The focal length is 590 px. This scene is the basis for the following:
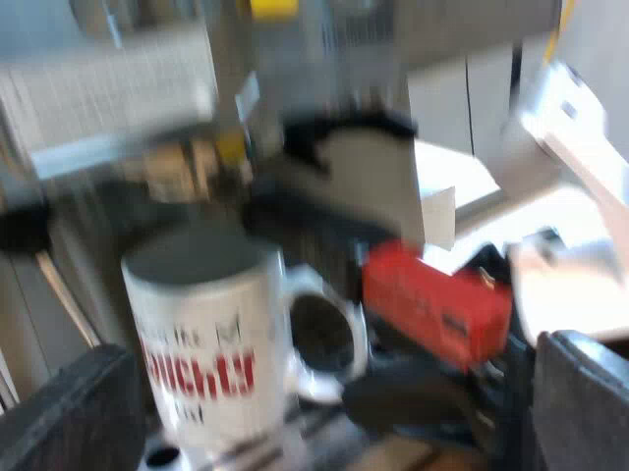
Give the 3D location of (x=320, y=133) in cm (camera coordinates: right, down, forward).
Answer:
(-0.1, -6.8, 34.5)

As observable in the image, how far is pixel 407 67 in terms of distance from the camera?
0.273m

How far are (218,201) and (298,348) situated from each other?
0.148 metres

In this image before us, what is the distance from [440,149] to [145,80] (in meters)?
0.695

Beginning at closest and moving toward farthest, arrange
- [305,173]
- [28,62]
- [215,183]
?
[28,62], [215,183], [305,173]

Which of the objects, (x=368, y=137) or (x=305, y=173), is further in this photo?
(x=368, y=137)

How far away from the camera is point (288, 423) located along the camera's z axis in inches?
12.95

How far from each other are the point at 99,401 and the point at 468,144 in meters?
1.186

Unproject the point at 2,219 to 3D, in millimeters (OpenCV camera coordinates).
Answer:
(-148, -14, 278)

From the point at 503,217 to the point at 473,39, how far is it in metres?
0.364

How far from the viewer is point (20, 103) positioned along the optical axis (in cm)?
17.4

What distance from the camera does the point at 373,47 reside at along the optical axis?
256 millimetres

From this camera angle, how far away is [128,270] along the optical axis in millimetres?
289

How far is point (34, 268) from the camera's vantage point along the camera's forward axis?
0.985 feet

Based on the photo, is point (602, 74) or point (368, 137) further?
point (602, 74)

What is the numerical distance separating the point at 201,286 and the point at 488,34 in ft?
0.622

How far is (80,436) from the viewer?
0.315ft

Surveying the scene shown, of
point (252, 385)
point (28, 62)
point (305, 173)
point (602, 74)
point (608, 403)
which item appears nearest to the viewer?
point (608, 403)

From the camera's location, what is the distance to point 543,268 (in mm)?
219

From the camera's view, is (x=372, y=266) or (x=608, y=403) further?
(x=372, y=266)

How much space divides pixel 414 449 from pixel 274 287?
0.429ft

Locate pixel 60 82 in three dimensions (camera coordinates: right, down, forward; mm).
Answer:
(-78, -50, 179)

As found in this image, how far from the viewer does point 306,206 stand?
0.221 metres
